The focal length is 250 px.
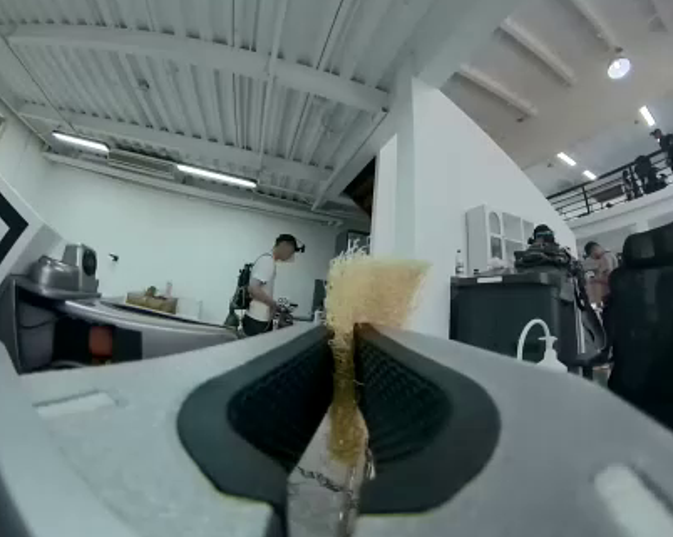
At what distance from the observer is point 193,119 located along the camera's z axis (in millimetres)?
2451

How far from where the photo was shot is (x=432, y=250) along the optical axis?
1.28 m

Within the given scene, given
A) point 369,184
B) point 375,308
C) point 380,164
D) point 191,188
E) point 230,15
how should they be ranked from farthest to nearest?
point 191,188
point 369,184
point 380,164
point 230,15
point 375,308

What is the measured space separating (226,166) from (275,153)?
2.991 feet

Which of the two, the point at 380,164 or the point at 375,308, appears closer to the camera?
the point at 375,308

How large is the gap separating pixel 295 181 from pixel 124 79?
8.939 feet

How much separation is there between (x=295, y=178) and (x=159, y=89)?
2.19 metres

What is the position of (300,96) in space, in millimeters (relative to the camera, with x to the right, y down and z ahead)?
(-370, -1621, 2026)

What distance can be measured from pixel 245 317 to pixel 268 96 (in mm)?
1960

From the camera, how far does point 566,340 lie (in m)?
0.92

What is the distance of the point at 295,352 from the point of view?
0.09 meters

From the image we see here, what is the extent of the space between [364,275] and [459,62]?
1.83m

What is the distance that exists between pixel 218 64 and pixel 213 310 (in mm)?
3644

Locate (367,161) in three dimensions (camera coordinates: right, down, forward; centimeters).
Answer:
(35.1, -120.4, 266.5)

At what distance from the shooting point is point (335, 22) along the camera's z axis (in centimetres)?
119.6

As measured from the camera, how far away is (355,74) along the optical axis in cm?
168.2

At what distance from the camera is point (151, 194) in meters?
3.75

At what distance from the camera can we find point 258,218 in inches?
169.55

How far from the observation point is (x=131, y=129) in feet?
8.37

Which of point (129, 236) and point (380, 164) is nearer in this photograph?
point (380, 164)

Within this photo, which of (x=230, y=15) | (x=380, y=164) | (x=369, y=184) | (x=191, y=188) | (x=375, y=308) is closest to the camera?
(x=375, y=308)

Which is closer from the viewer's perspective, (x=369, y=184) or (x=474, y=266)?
(x=474, y=266)

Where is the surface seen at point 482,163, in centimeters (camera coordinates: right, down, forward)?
(196.3, -131.3, 283.3)
